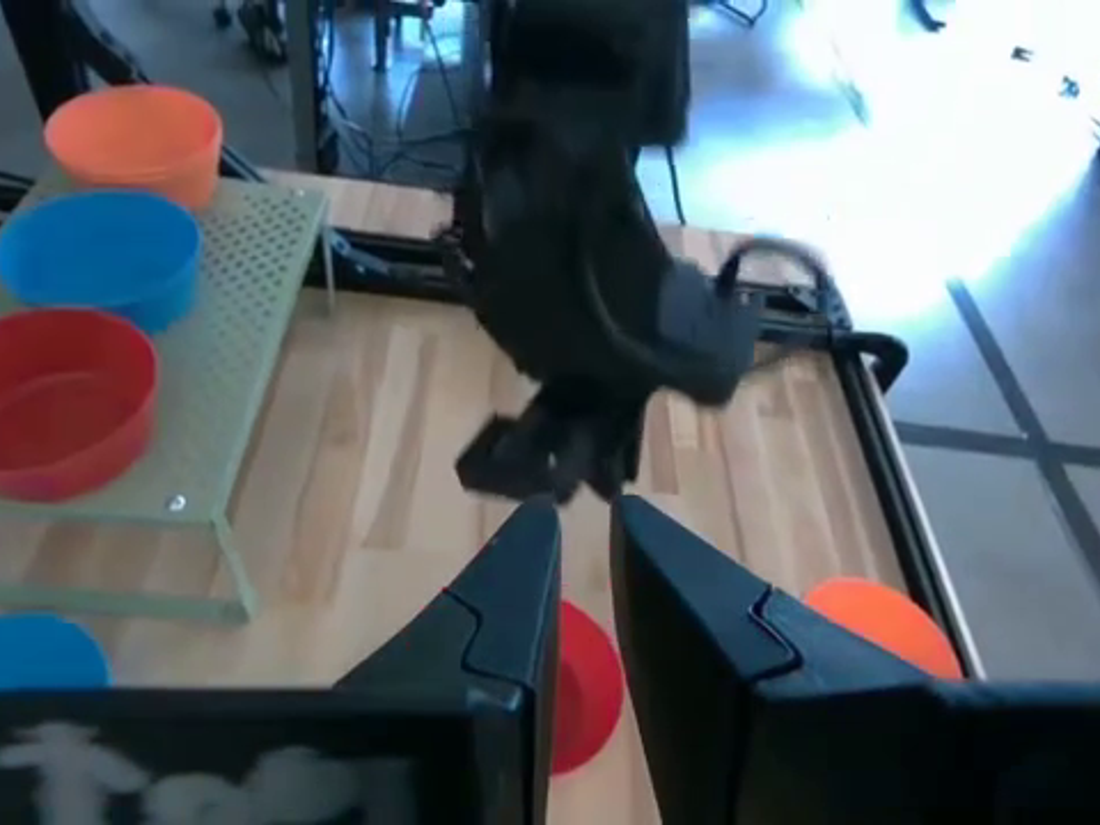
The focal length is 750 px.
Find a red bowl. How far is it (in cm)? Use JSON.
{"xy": [33, 397], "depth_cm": 43.6}
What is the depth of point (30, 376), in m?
0.44
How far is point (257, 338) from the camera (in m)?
0.50
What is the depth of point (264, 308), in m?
0.52
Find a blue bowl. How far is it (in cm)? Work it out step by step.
Position in the image: (99, 250)
Endpoints: (4, 230), (196, 274)
Size in pixels = sqrt((196 - 4)^2 + (274 - 230)^2) = 197 px
True size ≈ 12.6 cm
Distance from the camera = focal length * true size / size in pixels = 750 * 12.6 / 197 = 48.0 cm
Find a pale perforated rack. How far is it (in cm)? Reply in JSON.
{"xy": [262, 221], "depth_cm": 57.9}
